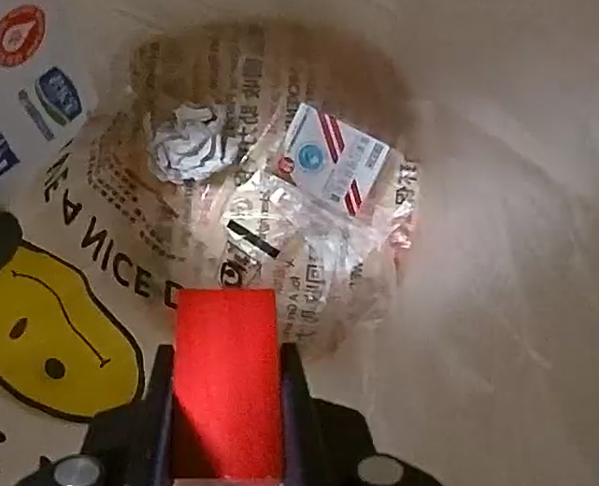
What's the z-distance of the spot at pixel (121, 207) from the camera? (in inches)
Approximately 12.8 inches
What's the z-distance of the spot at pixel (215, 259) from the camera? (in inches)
Approximately 14.2 inches
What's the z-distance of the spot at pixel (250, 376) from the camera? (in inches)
Approximately 4.2 inches
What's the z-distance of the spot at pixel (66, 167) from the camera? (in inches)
Approximately 11.1 inches
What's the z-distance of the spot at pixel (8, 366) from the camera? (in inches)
Approximately 8.7 inches
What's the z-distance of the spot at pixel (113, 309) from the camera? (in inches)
Approximately 11.4 inches
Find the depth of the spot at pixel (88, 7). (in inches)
Approximately 8.3 inches
